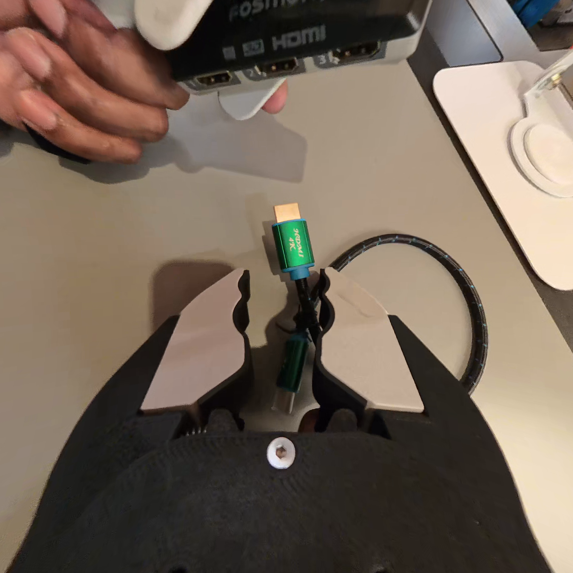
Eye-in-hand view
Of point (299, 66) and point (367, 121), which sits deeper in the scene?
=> point (367, 121)
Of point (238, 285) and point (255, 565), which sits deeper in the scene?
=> point (238, 285)
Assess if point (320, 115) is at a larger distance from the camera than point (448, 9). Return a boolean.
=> false
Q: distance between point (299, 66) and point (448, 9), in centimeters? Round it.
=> 33 cm
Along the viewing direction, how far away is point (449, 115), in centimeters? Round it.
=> 21 cm
